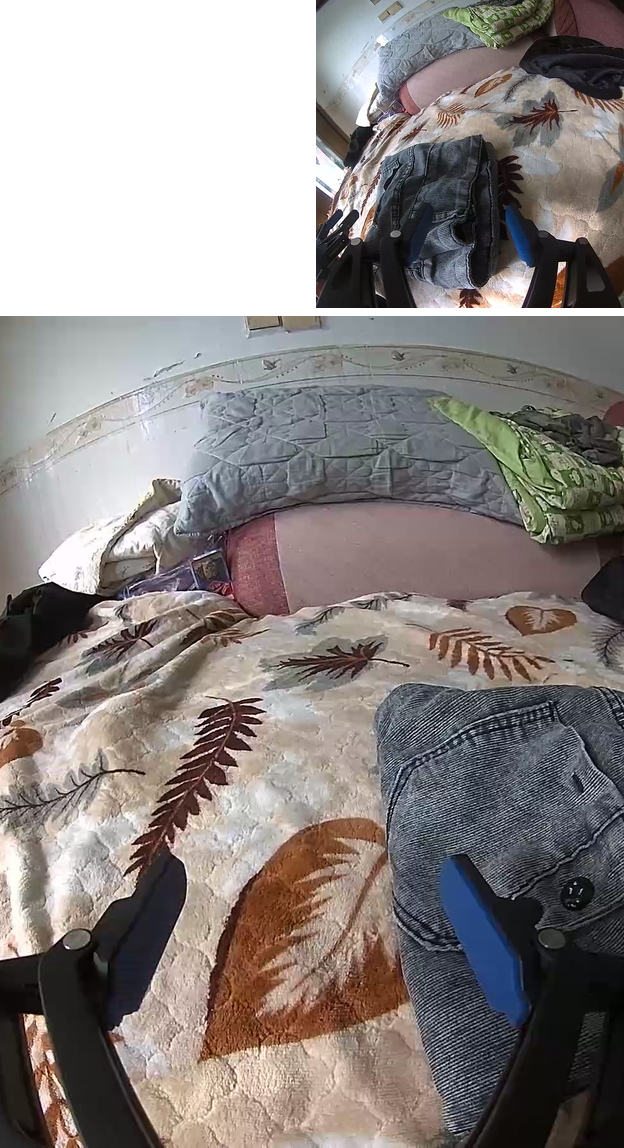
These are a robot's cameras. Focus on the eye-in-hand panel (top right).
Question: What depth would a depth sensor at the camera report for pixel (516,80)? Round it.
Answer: 38 cm

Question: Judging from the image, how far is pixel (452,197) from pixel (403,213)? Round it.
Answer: 7 cm

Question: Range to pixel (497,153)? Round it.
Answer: 23 cm

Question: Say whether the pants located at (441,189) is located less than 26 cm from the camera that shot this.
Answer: Yes

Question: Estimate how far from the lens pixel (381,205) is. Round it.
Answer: 16 cm

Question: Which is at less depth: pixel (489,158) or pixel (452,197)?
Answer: Pixel (452,197)

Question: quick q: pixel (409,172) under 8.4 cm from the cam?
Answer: No

